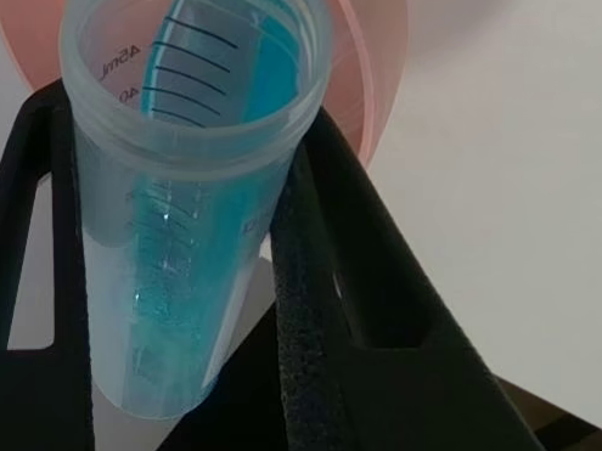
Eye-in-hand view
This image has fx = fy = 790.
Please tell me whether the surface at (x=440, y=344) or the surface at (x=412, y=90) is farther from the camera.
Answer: surface at (x=412, y=90)
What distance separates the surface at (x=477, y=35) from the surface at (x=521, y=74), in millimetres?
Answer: 19
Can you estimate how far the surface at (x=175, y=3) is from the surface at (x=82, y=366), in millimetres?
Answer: 62
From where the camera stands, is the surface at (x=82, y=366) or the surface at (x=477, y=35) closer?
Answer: surface at (x=82, y=366)
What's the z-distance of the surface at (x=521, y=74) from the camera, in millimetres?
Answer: 279
